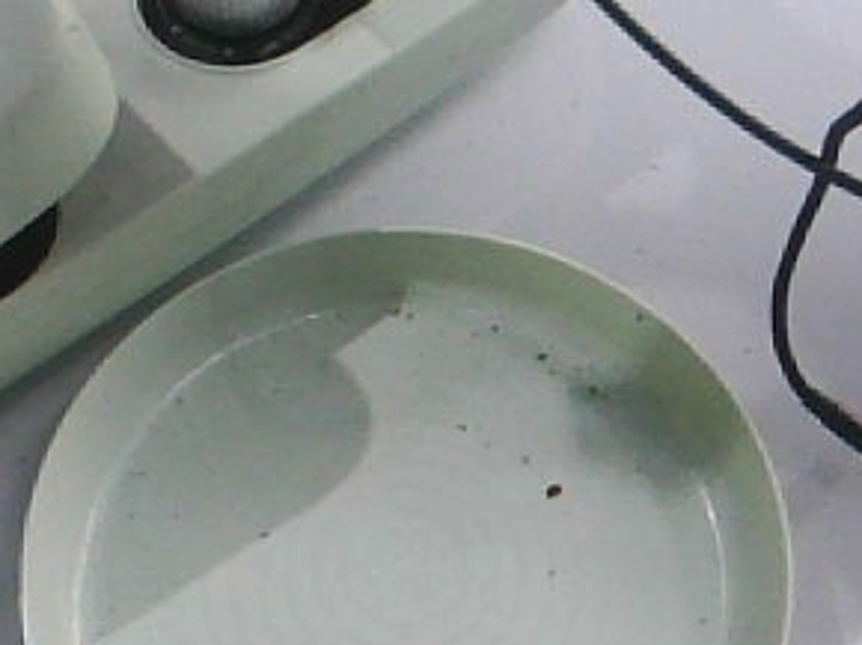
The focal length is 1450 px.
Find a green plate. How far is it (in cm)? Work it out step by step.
Pixel: (390, 462)
Edge pixels: (34, 498), (787, 554)
Apparent span = sqrt((787 - 34)^2 + (554 - 498)^2) = 755 px
True span: about 18.5 cm
Depth = focal length * true span / apparent span = 1450 * 18.5 / 755 = 35.5 cm
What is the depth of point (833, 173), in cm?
42.9
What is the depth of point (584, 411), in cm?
38.6
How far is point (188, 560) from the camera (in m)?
0.367
